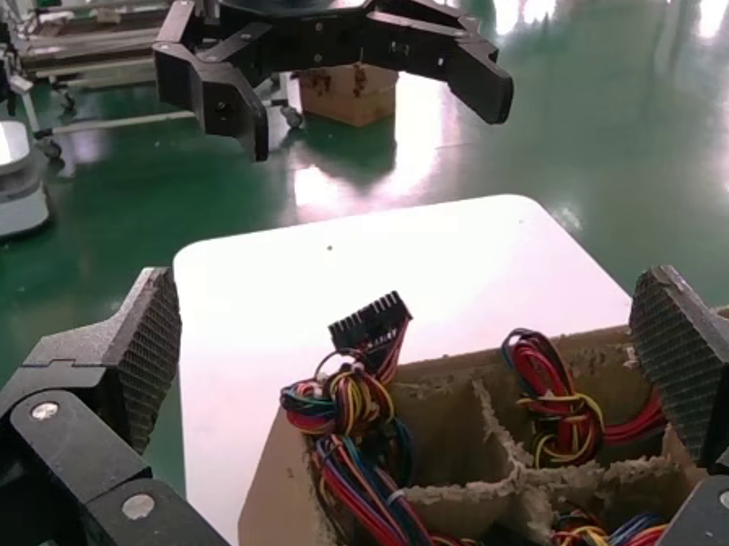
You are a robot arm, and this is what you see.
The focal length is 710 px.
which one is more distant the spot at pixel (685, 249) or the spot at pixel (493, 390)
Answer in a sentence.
Seen from the camera, of the spot at pixel (685, 249) and the spot at pixel (493, 390) the further one is the spot at pixel (685, 249).
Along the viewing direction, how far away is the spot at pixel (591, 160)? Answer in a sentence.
The spot at pixel (591, 160) appears at a camera distance of 276cm.
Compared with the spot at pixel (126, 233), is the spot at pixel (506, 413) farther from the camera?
no
